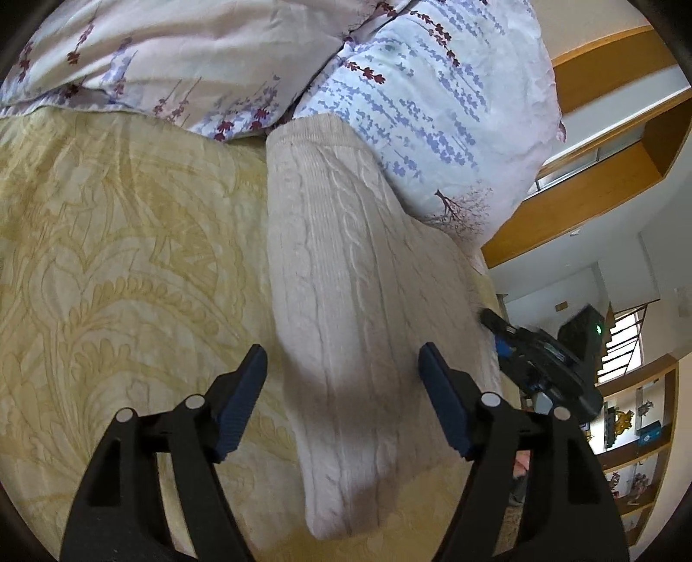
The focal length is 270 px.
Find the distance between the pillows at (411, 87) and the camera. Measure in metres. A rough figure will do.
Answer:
0.17m.
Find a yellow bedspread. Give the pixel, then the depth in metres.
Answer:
(121, 268), 0.09m
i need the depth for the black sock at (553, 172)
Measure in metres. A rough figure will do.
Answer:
I can't answer that: there isn't a black sock in the photo.
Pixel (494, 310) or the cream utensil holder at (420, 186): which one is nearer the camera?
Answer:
I can't spot any cream utensil holder.
